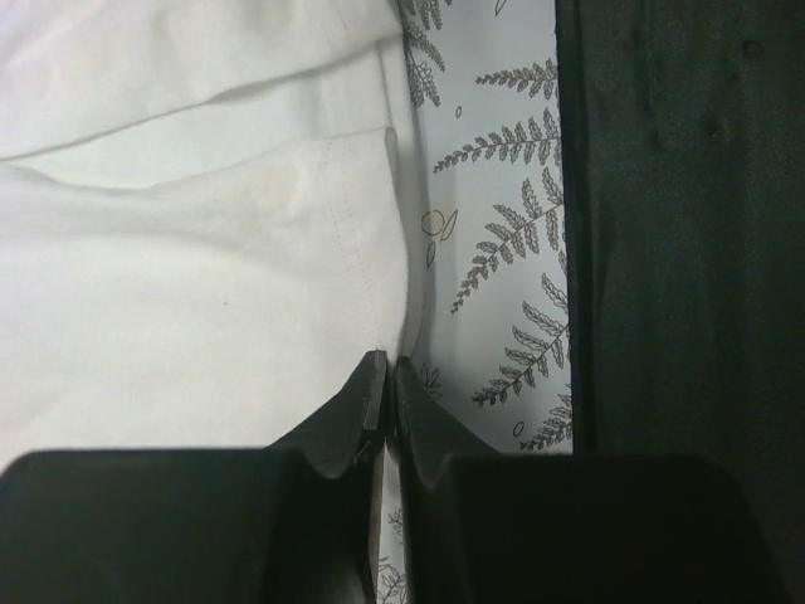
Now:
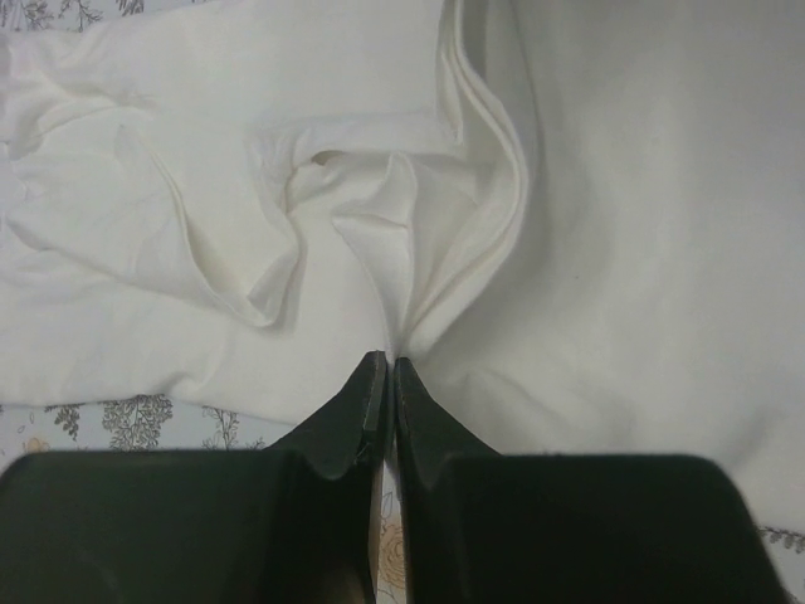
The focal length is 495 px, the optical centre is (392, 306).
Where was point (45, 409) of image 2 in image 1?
out of view
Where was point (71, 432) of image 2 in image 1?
out of view
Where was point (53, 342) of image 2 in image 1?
out of view
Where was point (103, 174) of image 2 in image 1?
out of view
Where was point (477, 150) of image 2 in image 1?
out of view
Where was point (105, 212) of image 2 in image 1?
out of view
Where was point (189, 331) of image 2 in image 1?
out of view
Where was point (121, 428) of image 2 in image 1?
out of view
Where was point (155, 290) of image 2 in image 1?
out of view
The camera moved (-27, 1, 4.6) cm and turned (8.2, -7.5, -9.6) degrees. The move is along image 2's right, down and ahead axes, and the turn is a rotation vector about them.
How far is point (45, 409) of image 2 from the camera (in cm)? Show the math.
Match in image 1: out of view, so can't triangulate
Depth by eye ≈ 30.3 cm
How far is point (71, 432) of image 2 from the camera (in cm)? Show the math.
Match in image 1: out of view, so can't triangulate
Depth by eye ≈ 29.2 cm
